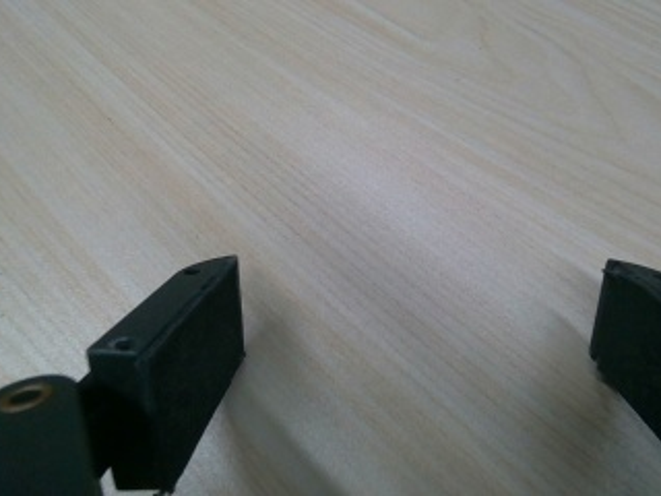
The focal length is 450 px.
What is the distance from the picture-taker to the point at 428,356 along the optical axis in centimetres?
9.9

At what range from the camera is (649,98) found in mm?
131

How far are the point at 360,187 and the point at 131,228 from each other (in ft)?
0.201

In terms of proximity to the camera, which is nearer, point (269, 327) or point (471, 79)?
point (269, 327)

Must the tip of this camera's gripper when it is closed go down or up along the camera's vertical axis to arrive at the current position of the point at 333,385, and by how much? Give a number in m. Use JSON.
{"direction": "down", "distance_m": 0.023}

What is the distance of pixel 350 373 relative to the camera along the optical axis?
3.88 inches

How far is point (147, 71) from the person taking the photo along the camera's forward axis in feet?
0.500

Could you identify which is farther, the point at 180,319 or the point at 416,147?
the point at 416,147

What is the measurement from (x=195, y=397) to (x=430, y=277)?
0.198 feet

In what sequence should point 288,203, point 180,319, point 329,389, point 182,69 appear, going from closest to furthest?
1. point 180,319
2. point 329,389
3. point 288,203
4. point 182,69

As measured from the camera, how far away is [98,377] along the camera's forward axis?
5.9 cm

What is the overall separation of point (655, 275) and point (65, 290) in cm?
12.8

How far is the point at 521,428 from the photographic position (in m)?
0.089

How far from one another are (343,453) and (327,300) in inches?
1.33

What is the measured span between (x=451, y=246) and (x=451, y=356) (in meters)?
0.028

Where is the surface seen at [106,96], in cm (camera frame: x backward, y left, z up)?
(-14.8, 7.0, 4.8)

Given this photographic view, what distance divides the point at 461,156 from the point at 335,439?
82 mm

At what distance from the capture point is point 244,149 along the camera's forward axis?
5.23 inches

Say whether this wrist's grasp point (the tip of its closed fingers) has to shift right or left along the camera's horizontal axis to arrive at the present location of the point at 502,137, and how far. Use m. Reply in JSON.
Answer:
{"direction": "right", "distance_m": 0.031}

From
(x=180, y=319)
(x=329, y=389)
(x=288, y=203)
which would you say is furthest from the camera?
(x=288, y=203)

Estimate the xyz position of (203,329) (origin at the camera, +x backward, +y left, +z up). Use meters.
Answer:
(-0.072, 0.020, -0.013)

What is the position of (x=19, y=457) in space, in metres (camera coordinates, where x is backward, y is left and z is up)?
(-0.047, 0.031, -0.021)

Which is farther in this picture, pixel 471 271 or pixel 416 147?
pixel 416 147

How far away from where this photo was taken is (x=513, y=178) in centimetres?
12.0

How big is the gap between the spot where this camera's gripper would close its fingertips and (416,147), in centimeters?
4.0

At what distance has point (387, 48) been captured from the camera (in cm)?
15.0

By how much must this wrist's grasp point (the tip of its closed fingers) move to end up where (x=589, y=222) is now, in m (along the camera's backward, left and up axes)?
(-0.001, -0.048, 0.013)
